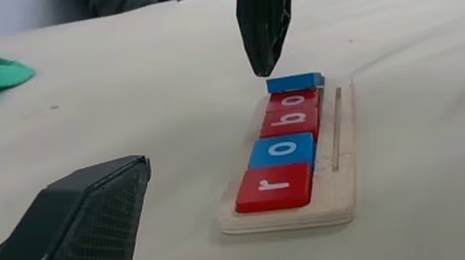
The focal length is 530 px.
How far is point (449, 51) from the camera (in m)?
0.36
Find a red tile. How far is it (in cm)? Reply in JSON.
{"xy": [279, 187], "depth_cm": 22.1}
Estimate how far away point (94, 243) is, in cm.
7.3
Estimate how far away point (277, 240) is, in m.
0.21
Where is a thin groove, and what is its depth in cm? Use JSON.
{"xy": [338, 105], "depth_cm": 29.2}
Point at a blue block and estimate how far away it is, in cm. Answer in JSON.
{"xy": [287, 149], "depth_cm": 24.9}
